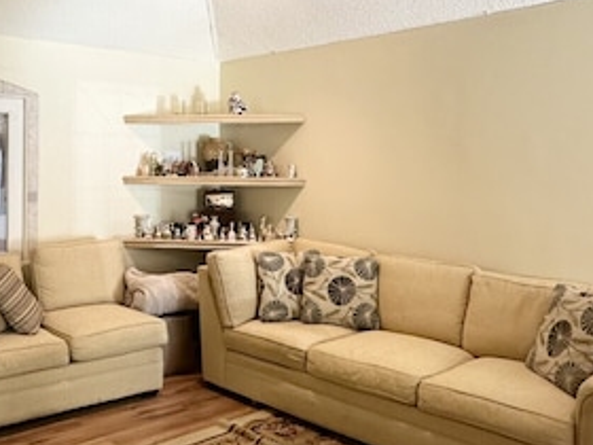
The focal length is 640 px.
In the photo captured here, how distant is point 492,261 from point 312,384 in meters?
1.33

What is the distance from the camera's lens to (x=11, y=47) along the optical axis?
432cm

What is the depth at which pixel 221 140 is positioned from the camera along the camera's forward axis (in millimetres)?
5568

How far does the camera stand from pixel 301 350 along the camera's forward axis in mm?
3863

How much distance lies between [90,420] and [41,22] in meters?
2.73

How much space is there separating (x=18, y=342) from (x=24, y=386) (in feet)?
0.82

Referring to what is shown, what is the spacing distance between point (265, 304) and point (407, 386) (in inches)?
47.2

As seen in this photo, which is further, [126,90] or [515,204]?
[126,90]

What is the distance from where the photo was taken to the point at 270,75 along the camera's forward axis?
531cm

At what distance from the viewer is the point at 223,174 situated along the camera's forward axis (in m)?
5.21

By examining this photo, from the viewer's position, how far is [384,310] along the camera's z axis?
4.29m

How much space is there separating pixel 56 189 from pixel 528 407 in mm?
3388

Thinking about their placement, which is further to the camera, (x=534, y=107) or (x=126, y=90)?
(x=126, y=90)

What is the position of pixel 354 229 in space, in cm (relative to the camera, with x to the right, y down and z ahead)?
(39, 3, 488)

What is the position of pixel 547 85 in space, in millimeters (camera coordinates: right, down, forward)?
(1392, -800, 3903)

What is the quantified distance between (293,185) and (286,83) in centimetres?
83

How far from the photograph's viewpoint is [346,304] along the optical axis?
4.27 m

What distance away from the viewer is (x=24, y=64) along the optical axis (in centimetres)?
441

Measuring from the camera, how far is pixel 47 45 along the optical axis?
452 centimetres

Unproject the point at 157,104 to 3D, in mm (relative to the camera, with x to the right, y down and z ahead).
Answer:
(-1198, -1014, 5314)

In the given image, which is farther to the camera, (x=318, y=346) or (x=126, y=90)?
(x=126, y=90)
